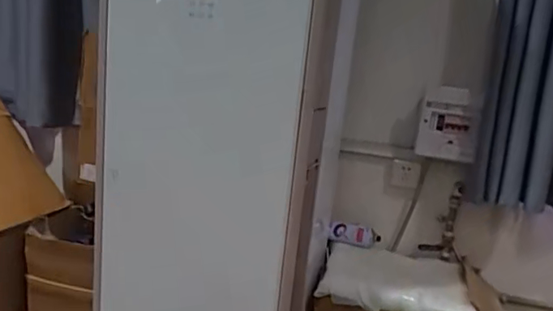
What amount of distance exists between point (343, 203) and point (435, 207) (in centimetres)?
29.8

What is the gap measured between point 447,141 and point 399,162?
0.176 meters

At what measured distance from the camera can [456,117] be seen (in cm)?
146.5

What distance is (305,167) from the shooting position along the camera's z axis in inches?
47.23

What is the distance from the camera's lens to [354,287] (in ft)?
4.660

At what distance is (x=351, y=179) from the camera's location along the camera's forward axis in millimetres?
1643

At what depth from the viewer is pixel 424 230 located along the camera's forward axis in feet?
5.271

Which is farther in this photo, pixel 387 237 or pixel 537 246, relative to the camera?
pixel 387 237

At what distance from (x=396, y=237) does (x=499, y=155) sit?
1.364ft

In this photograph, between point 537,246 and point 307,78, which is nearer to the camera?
point 307,78

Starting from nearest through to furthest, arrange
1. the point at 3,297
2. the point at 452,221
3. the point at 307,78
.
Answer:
the point at 307,78 → the point at 452,221 → the point at 3,297

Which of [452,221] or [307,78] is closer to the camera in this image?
[307,78]

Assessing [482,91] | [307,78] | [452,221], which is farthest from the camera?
[452,221]

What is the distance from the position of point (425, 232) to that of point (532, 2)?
2.356 feet

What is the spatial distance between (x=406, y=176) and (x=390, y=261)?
0.270 meters

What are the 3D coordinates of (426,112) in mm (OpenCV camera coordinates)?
(423, -123, 1457)

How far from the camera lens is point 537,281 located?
1.512m

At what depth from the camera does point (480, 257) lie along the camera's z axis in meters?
1.539

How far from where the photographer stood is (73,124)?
1.828 meters

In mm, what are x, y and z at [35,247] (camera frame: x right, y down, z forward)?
(-763, 291, 1629)

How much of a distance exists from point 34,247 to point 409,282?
45.36 inches

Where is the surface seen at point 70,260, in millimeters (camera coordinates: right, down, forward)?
(-646, 329, 1612)

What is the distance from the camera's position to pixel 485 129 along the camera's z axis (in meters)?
1.407
